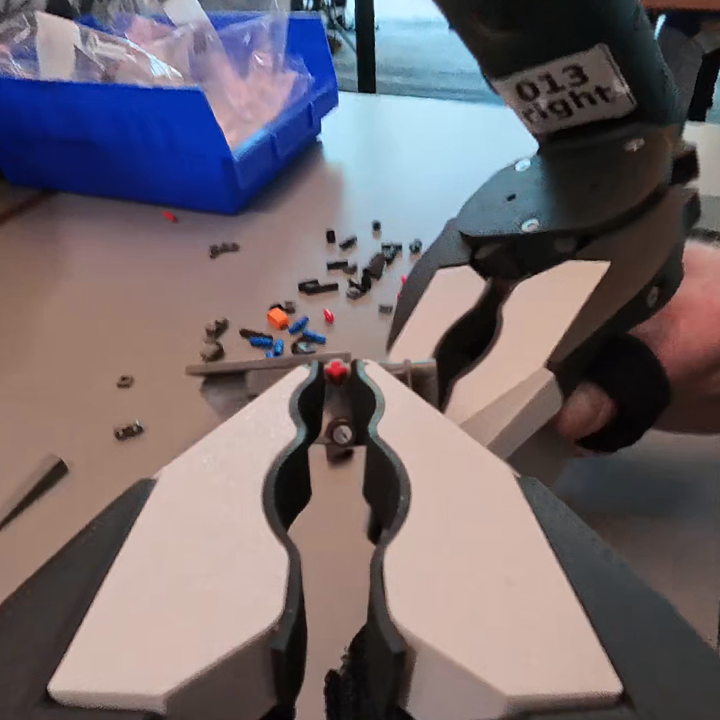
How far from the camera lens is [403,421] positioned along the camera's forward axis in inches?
4.28

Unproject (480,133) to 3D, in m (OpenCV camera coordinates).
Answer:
(0.120, -0.224, 0.622)

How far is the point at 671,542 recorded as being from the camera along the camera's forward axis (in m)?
0.249

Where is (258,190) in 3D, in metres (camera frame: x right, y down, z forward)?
(-0.094, -0.148, 0.537)

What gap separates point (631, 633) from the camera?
0.067 m

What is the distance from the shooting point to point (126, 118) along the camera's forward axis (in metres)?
0.474

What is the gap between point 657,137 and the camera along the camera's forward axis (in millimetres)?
197

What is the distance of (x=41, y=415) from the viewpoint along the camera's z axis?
0.328 m

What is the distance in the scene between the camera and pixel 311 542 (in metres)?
0.255

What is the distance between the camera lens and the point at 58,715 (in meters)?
0.056

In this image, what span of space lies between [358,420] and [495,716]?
0.246ft

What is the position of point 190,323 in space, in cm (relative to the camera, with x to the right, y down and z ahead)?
(-11.7, -2.2, 39.2)

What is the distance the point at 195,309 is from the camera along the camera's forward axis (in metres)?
0.403
